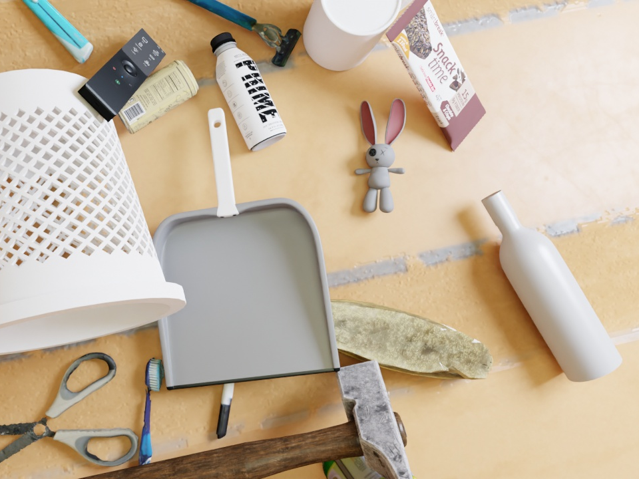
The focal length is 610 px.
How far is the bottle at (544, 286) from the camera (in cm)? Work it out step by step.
Edge pixels: (491, 195), (600, 377)
Real size across the view: about 20.8 cm
Size in the image = sqrt((600 - 491)^2 + (377 - 195)^2) = 212 px
Depth = focal length * real size / size in the image = 610 * 20.8 / 212 = 59.8 cm
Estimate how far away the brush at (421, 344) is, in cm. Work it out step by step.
Edge pixels: (334, 323), (491, 366)
Real size across the view: about 15.8 cm
Size in the image = sqrt((491 - 334)^2 + (366 - 323)^2) = 163 px
Depth = focal length * real size / size in the image = 610 * 15.8 / 163 = 59.1 cm
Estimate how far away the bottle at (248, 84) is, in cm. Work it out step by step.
Edge pixels: (219, 34), (271, 144)
Real size across the view: about 12.0 cm
Size in the image = sqrt((271 - 219)^2 + (144 - 34)^2) = 122 px
Depth = focal length * real size / size in the image = 610 * 12.0 / 122 = 60.0 cm
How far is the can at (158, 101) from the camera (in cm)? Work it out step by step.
Edge pixels: (120, 118), (192, 73)
Real size across the view: about 8.3 cm
Size in the image = sqrt((192 - 120)^2 + (118 - 73)^2) = 85 px
Depth = focal length * real size / size in the image = 610 * 8.3 / 85 = 59.6 cm
